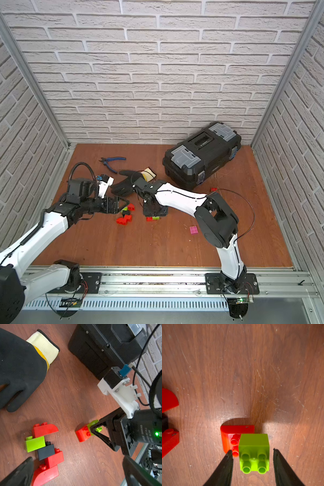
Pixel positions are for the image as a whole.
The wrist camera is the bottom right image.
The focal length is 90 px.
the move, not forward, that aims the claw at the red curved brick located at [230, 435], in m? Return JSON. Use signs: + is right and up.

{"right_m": -0.031, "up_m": 0.004}

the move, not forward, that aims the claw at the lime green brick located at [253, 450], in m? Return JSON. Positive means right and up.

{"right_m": -0.001, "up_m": 0.011}

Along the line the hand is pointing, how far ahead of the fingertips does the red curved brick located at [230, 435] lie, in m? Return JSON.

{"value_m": 0.023}

